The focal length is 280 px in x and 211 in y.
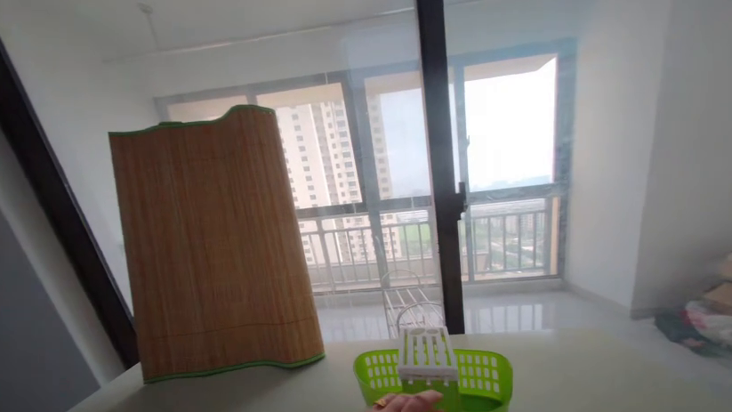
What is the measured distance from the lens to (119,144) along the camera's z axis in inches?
29.77

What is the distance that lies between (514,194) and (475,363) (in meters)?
0.630

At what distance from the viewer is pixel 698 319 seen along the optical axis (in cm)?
167.3

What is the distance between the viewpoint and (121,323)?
2.938 feet

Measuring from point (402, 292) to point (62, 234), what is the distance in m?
1.510

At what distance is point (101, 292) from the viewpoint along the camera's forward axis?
34.56 inches

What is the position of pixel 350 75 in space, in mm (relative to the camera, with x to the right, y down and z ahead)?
(-118, -1264, 2432)

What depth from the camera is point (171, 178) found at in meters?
0.725

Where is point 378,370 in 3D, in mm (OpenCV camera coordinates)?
(24, 392, 440)

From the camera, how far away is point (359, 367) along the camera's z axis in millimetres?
411

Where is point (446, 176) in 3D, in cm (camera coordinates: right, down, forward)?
(21.4, -9.7, 78.6)

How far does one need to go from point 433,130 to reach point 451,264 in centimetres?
47.7

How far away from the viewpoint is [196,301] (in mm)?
628

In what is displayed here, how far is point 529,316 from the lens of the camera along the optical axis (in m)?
2.909

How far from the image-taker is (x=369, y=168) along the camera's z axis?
2.078 meters
